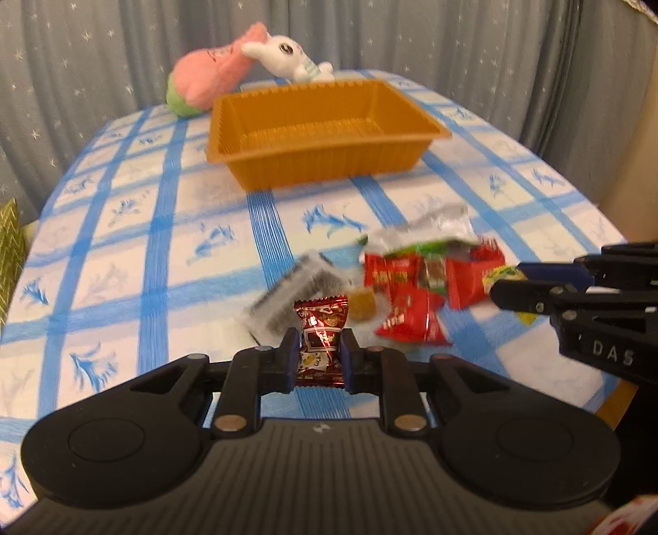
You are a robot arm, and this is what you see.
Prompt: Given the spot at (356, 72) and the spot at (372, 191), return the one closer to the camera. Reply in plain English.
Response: For the spot at (356, 72) versus the spot at (372, 191), closer to the camera is the spot at (372, 191).

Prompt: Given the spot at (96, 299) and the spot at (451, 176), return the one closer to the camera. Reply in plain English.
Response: For the spot at (96, 299) versus the spot at (451, 176), closer to the camera is the spot at (96, 299).

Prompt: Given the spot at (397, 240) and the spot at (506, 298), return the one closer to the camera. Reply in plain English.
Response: For the spot at (397, 240) versus the spot at (506, 298), closer to the camera is the spot at (506, 298).

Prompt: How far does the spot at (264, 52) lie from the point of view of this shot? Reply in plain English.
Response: Relative to the camera, the spot at (264, 52) sits at a depth of 46.4 cm.

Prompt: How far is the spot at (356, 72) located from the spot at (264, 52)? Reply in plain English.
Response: Straight-line distance, the spot at (356, 72) to the spot at (264, 52): 35.4 cm.

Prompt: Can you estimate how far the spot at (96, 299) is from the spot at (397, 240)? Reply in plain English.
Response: The vector from the spot at (397, 240) to the spot at (96, 299) has a length of 28.5 cm.

